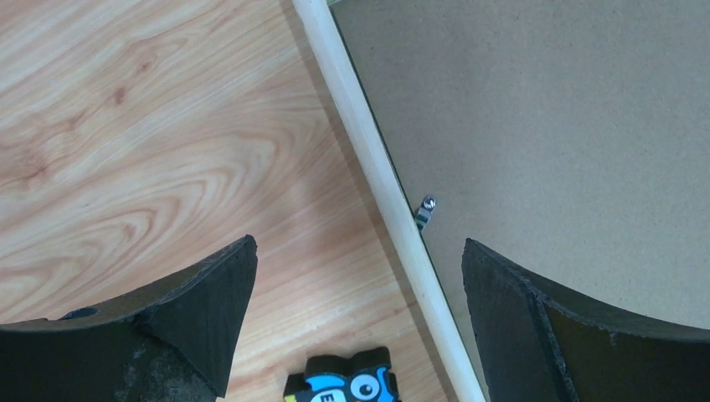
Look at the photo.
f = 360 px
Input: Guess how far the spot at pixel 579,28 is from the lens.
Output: around 18.5 centimetres
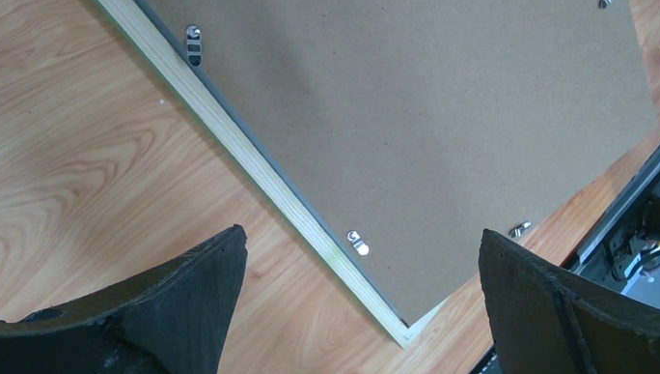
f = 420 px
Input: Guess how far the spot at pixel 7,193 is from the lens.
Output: around 24.9 centimetres
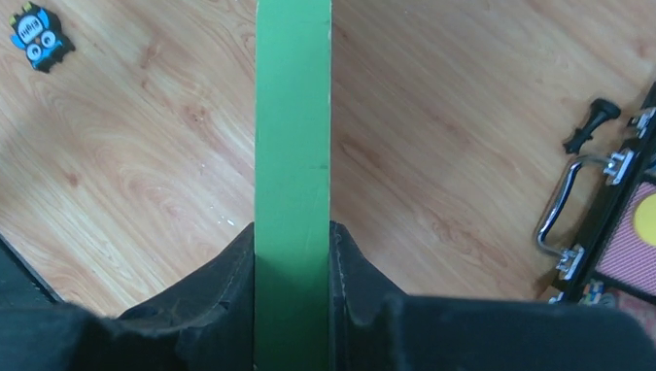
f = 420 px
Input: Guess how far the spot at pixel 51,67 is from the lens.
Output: around 47.1 centimetres
